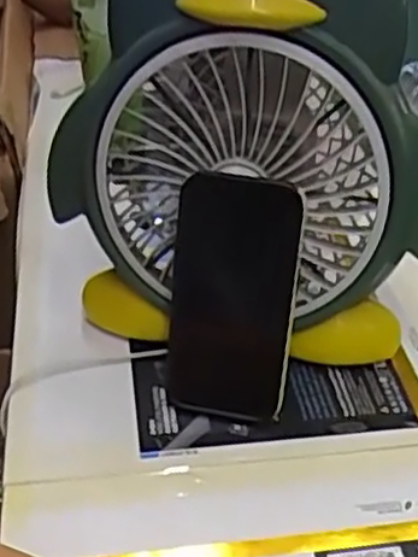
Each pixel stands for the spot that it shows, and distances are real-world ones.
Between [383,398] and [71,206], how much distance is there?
25.0 centimetres

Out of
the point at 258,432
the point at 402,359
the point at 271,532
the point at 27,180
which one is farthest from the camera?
the point at 27,180

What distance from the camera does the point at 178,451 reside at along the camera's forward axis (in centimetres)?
50.7

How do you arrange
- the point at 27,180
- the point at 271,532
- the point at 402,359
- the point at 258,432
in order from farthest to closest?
the point at 27,180, the point at 402,359, the point at 258,432, the point at 271,532

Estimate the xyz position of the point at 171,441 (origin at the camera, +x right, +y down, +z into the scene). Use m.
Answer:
(-0.024, 0.104, 0.518)

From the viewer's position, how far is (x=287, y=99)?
21.89 inches

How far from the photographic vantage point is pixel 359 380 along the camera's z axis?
0.563 metres

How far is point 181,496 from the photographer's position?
1.552 feet

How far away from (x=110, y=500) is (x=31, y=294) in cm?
24.5

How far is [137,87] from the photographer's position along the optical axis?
20.18 inches

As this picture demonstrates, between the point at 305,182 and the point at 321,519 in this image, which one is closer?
the point at 321,519

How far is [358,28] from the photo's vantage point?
52.9cm

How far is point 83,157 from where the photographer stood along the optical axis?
0.562m

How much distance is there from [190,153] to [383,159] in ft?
0.383

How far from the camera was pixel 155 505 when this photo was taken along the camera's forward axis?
0.463 meters

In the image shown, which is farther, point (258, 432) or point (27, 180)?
point (27, 180)

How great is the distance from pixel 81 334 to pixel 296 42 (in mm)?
257

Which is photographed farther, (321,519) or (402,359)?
(402,359)

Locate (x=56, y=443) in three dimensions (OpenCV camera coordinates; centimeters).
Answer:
(-9.6, 10.4, 51.6)

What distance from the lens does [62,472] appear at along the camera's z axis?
1.615ft

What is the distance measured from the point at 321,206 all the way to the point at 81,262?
0.221 metres

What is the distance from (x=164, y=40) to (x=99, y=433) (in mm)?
237

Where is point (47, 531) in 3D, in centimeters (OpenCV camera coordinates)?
(-9.2, 14.3, 45.8)
